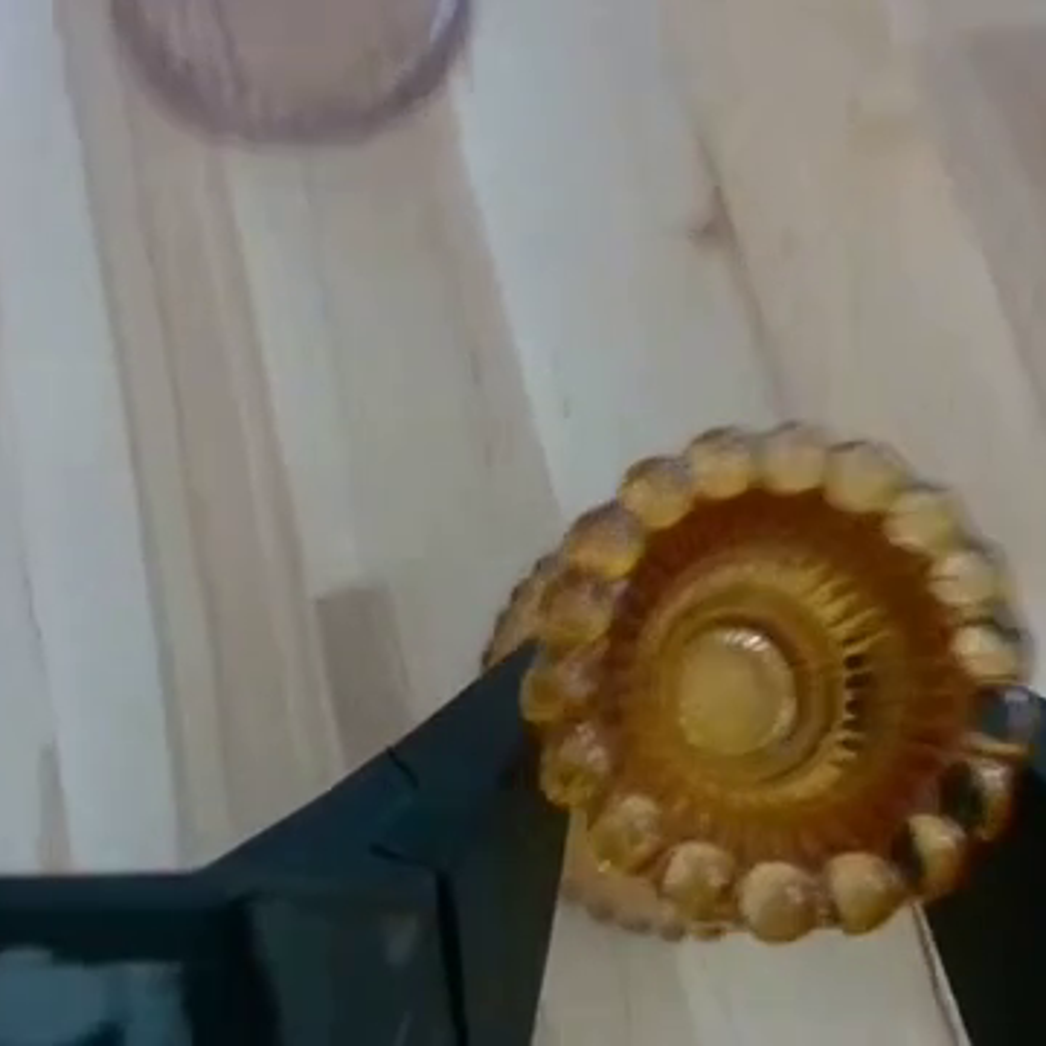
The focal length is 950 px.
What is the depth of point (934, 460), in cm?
16.8
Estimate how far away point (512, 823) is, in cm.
7.2
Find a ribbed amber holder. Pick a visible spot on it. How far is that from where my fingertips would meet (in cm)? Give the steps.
Where the fingertips would meet: at (743, 677), depth ≈ 10.9 cm
Ribbed amber holder: at (783, 707), depth ≈ 8.4 cm
Ahead = object depth - fingertip depth = 8.4 - 10.9 = -2.5 cm
Right of the fingertips ≈ 0.1 cm
Down from the fingertips ≈ -0.1 cm
Total distance = √(ahead² + right² + down²) = √((-2.5)² + 0.1² + (-0.1)²) = 2.5 cm
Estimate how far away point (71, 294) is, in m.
0.17
